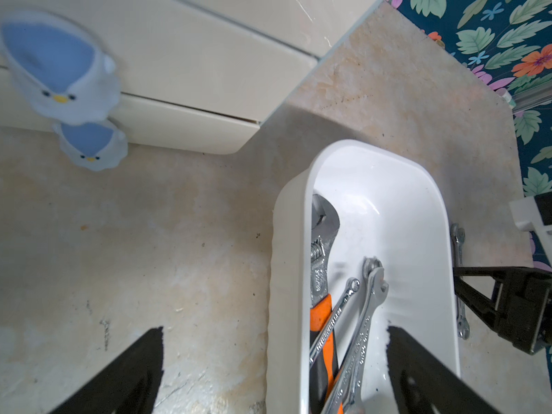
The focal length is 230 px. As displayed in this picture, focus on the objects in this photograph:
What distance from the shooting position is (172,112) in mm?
118

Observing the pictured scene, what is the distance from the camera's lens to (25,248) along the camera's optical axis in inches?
4.97

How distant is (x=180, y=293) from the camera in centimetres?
15.8

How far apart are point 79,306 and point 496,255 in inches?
22.58

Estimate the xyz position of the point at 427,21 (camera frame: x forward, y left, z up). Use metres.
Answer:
(0.393, -0.263, 0.300)

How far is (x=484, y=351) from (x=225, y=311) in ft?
1.353

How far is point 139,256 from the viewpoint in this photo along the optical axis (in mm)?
149

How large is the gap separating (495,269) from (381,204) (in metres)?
0.130

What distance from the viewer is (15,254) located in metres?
0.124

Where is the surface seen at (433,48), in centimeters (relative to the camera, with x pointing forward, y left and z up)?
(38.4, -26.6, 25.1)

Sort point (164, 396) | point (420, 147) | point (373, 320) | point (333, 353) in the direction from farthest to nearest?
point (420, 147) → point (373, 320) → point (333, 353) → point (164, 396)

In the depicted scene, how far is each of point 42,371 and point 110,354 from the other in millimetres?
29

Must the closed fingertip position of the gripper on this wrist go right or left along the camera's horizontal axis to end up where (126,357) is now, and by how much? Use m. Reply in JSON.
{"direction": "left", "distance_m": 0.047}

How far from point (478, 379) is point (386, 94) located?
0.397m

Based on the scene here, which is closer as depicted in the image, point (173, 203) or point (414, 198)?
point (173, 203)

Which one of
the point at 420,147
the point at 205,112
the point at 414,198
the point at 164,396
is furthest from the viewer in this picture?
the point at 420,147

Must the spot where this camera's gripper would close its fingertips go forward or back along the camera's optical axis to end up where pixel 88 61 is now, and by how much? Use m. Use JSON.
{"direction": "back", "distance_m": 0.023}

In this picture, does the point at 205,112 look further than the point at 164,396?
No

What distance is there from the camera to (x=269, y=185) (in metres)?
0.200

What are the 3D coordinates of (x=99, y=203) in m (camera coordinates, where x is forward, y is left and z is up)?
(0.143, 0.107, 0.002)

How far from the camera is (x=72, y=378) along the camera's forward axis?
0.128 metres

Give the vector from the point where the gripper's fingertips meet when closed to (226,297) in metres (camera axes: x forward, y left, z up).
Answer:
(0.076, 0.039, -0.011)

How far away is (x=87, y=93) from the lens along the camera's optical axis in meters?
0.076

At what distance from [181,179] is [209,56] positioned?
0.098 meters

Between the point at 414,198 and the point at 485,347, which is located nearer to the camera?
the point at 414,198

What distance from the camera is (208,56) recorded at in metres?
0.086

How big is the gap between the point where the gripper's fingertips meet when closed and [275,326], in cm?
7.4
